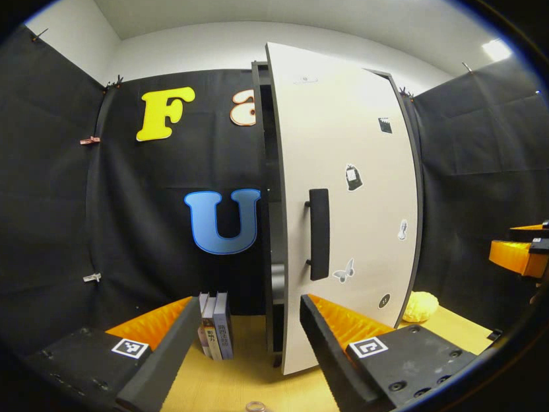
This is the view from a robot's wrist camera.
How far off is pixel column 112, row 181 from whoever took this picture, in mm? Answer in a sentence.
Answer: That's 743 mm.
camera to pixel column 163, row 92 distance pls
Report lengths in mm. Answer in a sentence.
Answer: The camera is 782 mm from pixel column 163, row 92.
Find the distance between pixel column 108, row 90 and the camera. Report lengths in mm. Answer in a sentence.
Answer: I'd estimate 705 mm.
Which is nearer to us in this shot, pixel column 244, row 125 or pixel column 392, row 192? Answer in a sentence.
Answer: Pixel column 392, row 192 is in front.
